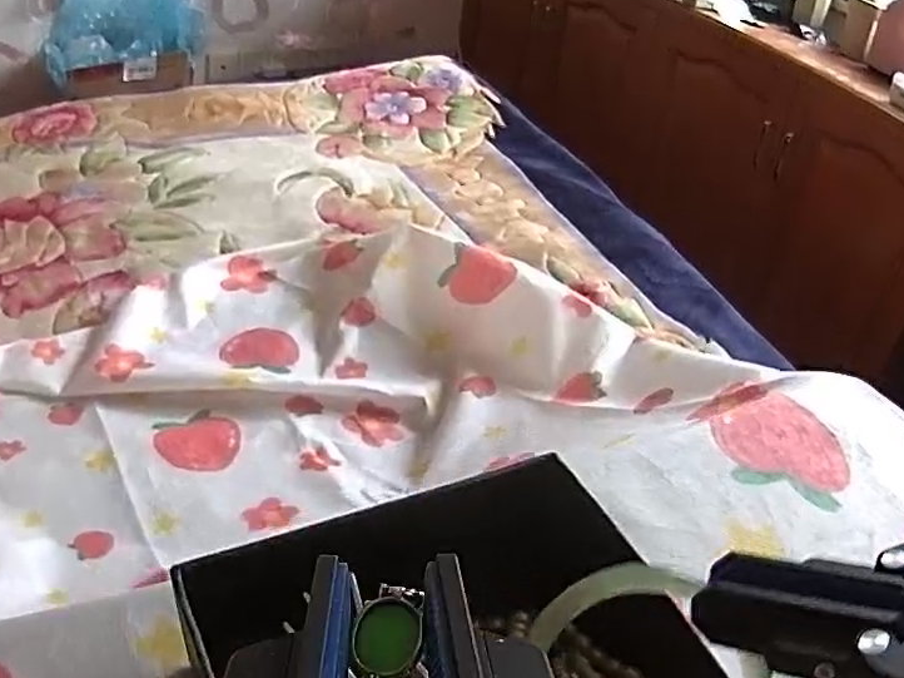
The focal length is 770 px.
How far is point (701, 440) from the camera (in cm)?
34.0
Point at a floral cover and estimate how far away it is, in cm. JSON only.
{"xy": [15, 238], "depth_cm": 89.7}
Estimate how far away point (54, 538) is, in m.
0.558
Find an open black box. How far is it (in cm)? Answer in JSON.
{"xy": [516, 520], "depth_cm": 24.5}
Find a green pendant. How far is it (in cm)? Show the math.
Pixel: (385, 639)
Edges: (387, 594), (387, 676)
Apparent size = 676 - 594 = 82 px
True size ≈ 1.3 cm
Distance = focal length × true size / apparent size = 770 × 1.3 / 82 = 12.2 cm
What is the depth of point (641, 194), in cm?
165.2
